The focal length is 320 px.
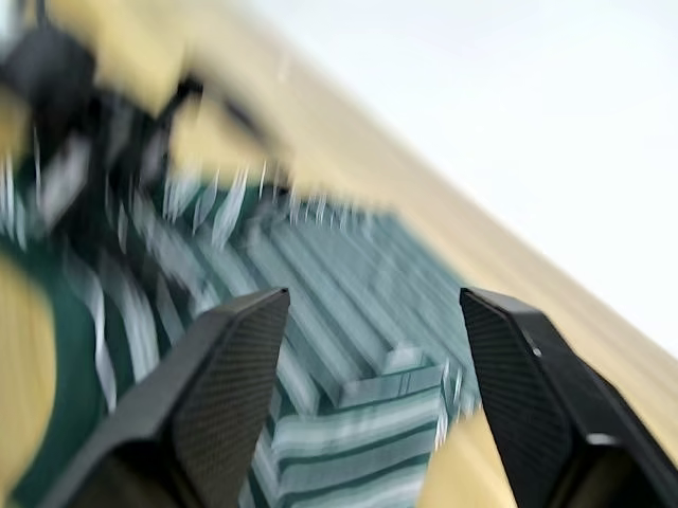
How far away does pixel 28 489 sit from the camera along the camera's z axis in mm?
144

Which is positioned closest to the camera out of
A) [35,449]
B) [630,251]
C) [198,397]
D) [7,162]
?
[198,397]

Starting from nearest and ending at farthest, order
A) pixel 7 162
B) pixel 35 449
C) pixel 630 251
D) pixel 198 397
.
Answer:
pixel 198 397 → pixel 35 449 → pixel 7 162 → pixel 630 251

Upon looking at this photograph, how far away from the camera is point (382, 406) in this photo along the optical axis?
0.233m

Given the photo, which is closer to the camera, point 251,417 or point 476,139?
point 251,417

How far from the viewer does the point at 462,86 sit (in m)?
0.645

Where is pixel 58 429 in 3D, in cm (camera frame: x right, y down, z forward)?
(-14.5, 8.1, 16.3)

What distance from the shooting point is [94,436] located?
0.050m

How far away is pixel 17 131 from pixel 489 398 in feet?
1.174

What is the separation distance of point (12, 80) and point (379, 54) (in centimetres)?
70.2

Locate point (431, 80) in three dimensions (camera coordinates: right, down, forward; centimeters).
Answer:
(18.8, -39.8, 67.2)

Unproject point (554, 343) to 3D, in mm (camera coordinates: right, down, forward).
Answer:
(42, 14, 64)

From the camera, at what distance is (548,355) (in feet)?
0.203

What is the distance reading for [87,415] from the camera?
17.0 centimetres

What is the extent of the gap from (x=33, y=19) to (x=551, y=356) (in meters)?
0.319

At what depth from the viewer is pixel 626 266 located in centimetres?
57.7

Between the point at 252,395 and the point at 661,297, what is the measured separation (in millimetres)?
761

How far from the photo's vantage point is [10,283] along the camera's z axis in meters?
0.194

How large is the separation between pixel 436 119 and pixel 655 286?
1.677ft

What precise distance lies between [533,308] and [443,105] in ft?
2.350

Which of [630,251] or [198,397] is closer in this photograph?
[198,397]

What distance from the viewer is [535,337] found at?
6.5 cm

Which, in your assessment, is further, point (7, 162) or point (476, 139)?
point (476, 139)
